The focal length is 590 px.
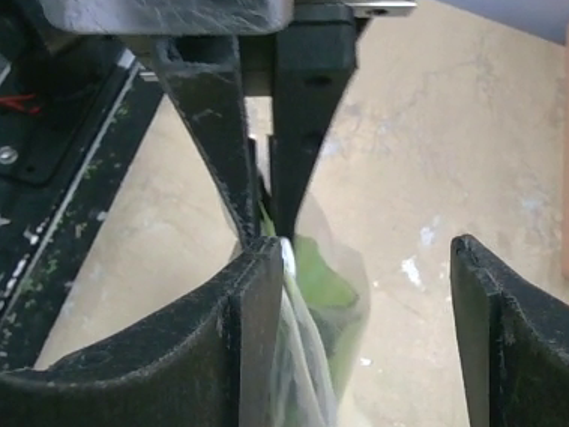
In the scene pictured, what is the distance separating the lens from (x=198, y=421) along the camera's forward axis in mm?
80

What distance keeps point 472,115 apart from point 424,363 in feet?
0.840

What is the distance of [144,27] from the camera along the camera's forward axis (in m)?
0.103

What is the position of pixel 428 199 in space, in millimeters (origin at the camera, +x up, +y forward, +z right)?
(13, 526, 131)

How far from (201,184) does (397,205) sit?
0.169 metres

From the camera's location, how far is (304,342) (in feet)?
0.651

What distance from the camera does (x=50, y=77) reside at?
47.9 centimetres

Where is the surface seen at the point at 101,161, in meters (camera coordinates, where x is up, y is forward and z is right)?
(0.043, 0.509, -0.149)

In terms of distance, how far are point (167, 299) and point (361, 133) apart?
227 mm

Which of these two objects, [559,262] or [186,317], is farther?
[559,262]

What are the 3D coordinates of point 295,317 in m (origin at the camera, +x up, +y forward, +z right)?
(-0.034, 0.194, 0.004)

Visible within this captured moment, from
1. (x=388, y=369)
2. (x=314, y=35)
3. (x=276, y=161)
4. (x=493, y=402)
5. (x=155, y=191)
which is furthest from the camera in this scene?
(x=155, y=191)

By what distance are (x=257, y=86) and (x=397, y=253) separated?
13.56 inches

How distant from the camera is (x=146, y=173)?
0.503 meters

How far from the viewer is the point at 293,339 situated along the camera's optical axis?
0.192 metres

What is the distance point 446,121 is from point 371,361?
24.9 centimetres

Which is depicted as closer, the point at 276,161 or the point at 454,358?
the point at 276,161

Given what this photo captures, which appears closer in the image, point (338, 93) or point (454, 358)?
point (338, 93)

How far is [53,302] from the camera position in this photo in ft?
1.520

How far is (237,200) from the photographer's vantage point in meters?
0.203

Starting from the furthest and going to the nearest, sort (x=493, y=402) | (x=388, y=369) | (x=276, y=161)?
(x=388, y=369)
(x=276, y=161)
(x=493, y=402)

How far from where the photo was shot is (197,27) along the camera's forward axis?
4.09 inches

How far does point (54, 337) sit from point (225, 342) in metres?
0.385
